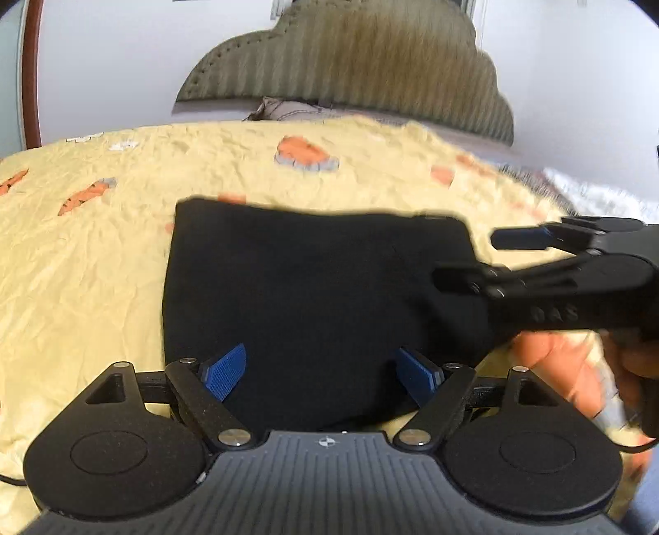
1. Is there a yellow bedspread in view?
yep
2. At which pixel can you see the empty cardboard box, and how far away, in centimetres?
This image doesn't seem to have an empty cardboard box in it.
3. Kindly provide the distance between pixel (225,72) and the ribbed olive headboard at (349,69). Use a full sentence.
In the real scene, pixel (225,72) and the ribbed olive headboard at (349,69) are separated by 56.9 centimeters, point to point.
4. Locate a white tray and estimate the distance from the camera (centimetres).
I can't see the white tray here.
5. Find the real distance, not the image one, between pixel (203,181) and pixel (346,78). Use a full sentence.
Pixel (346,78) lies at a distance from pixel (203,181) of about 121.6 centimeters.
